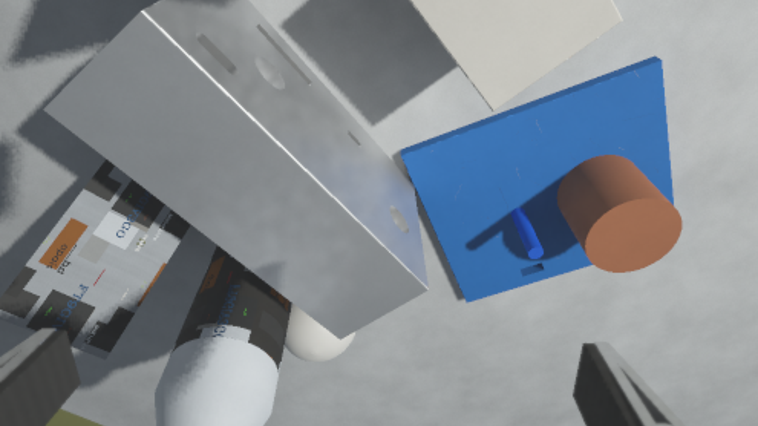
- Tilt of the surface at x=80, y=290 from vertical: 40°
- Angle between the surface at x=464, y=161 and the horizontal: 0°
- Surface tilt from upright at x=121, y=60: 90°
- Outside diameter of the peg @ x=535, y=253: 0.9 centimetres
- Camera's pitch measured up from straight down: 36°
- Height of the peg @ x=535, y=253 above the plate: 4.1 centimetres
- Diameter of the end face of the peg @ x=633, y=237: 5.4 centimetres
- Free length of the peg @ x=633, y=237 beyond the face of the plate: 4.9 centimetres
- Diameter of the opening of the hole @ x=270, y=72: 1.9 centimetres
